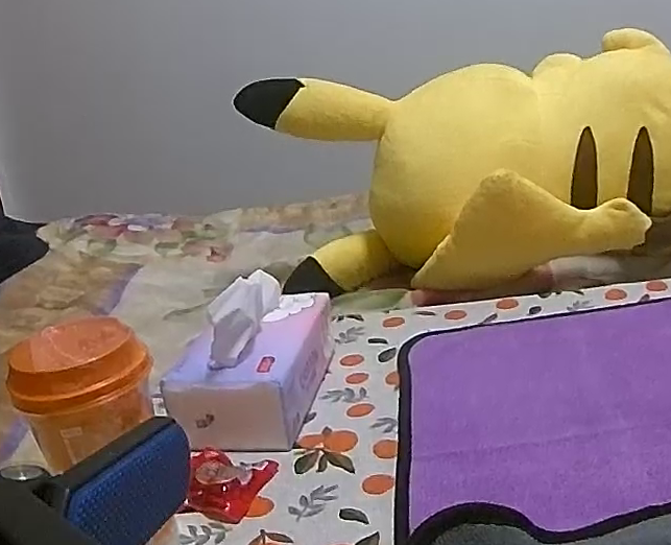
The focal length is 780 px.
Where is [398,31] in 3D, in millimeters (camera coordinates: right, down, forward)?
(142, -576, 1802)

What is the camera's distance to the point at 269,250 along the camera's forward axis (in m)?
1.039

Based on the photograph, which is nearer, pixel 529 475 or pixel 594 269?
pixel 529 475

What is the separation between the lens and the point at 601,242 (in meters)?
0.734

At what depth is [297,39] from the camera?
6.022 feet

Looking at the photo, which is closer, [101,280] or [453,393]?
[453,393]

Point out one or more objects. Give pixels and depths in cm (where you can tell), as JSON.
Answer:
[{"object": "yellow plush toy", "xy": [543, 180]}, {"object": "red wrapper", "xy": [224, 482], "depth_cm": 48.5}, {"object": "tissue box", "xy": [256, 378], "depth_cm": 52.6}, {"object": "orange jar", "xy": [78, 399], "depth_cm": 38.4}, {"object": "purple towel", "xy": [595, 409], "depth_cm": 51.1}]

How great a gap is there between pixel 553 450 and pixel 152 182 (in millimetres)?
1686

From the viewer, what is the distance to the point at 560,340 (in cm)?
61.6

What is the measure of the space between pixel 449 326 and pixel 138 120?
146.9 cm

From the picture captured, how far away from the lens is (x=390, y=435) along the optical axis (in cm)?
53.5

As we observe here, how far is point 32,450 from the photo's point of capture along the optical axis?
0.598 metres

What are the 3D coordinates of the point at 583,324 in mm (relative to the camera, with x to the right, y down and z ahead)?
(209, 45, 636)

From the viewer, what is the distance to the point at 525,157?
2.514 ft

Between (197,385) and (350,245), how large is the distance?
0.374 meters

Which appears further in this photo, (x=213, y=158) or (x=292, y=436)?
(x=213, y=158)

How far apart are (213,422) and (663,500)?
306 millimetres

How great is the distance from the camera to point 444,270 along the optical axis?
0.767m
